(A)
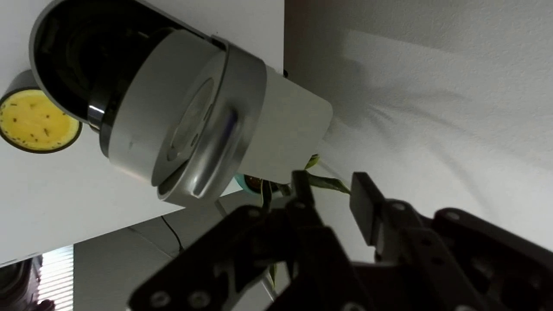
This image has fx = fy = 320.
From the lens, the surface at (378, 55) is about 684 mm away.
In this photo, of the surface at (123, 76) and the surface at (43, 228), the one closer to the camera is the surface at (123, 76).
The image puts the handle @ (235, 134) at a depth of 167 mm.
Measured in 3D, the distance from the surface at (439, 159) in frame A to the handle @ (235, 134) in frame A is 594 mm.
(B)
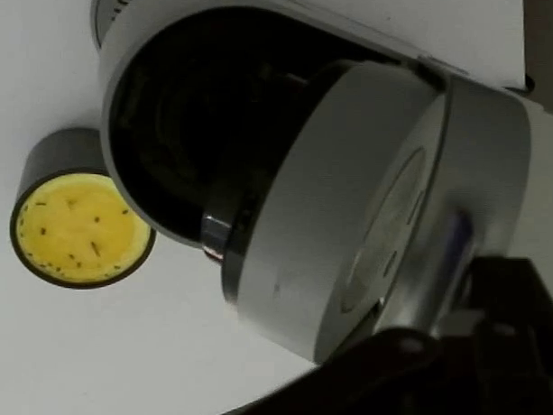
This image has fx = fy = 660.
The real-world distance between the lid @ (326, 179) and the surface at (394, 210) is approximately 21 mm.
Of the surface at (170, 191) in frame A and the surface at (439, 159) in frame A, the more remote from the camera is the surface at (439, 159) in frame A.
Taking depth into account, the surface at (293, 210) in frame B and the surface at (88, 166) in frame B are 320 mm apart.
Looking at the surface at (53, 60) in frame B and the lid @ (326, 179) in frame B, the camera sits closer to the lid @ (326, 179) in frame B.
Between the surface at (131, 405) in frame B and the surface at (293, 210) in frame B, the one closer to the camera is the surface at (293, 210) in frame B.
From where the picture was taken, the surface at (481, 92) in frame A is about 519 mm away.
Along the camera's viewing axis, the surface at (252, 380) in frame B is 695 mm out.
